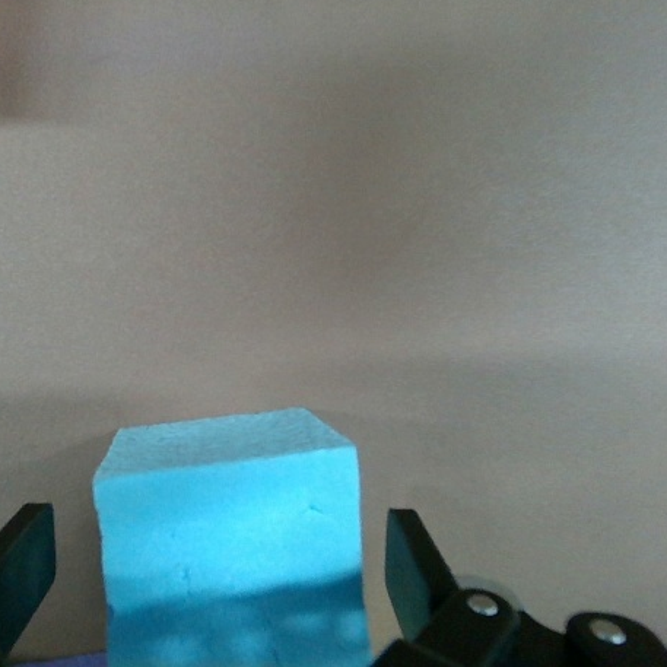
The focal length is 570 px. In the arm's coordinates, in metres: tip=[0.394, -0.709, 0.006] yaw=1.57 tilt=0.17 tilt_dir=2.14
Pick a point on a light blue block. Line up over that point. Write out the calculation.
Light blue block: pixel (228, 529)
Going straight down, the gripper lands at: (221, 536)
Error right in the image: about -0.002 m
Error up in the image: about 0.019 m
Image right, in the arm's axes = (cos(yaw), sin(yaw)) = (cos(1.57), sin(1.57)) = (0.001, 1.000)
Image up, in the arm's axes = (-sin(yaw), cos(yaw)) = (-1.000, 0.001)
Move = error right * image right + error up * image up = -0.002 * (0.001, 1.000) + 0.019 * (-1.000, 0.001) = (-0.019, -0.002) m
Goal = tip + move = (0.394, -0.709) + (-0.019, -0.002) = (0.375, -0.711) m
Length of the move = sqrt((-0.019)^2 + (-0.002)^2) = 0.019 m
Lined up to begin with (within 0.02 m)? 0.019 < 0.02, so yes
